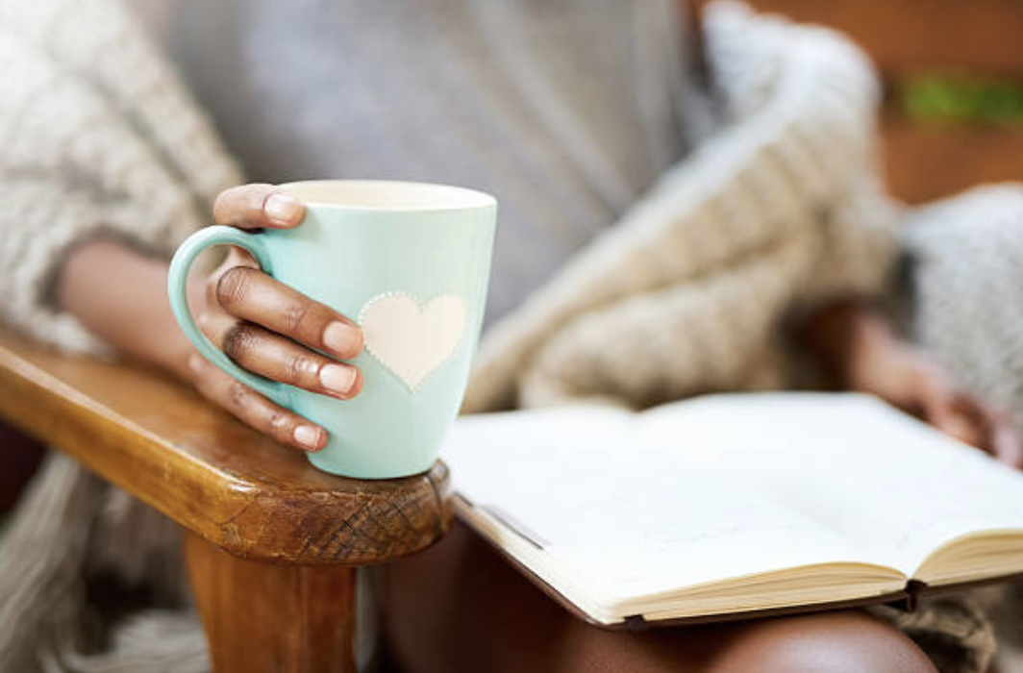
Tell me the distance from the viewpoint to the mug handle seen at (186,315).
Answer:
20.6 inches.
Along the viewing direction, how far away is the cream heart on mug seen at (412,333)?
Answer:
20.2 inches.
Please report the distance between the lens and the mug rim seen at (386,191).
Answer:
22.7 inches.
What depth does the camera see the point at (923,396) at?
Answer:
32.5 inches.
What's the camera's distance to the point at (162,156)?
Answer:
29.5 inches.
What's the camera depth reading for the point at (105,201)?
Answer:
28.0 inches.
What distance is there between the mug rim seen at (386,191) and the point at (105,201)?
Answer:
8.3 inches.
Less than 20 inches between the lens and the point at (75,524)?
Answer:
No.
